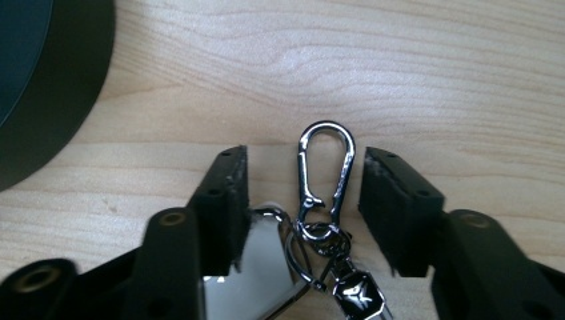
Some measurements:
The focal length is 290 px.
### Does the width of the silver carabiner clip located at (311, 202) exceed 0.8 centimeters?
yes

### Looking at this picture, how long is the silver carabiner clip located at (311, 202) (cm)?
4.5

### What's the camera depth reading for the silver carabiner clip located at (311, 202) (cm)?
11.1

